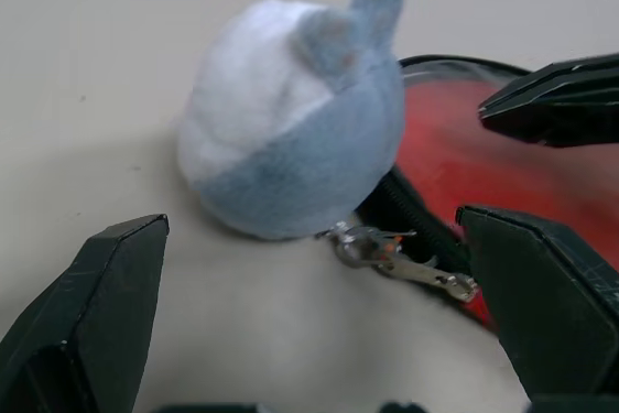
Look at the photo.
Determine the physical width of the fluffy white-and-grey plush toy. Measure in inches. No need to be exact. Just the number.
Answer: 3
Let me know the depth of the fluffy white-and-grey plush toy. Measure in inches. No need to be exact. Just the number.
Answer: 5
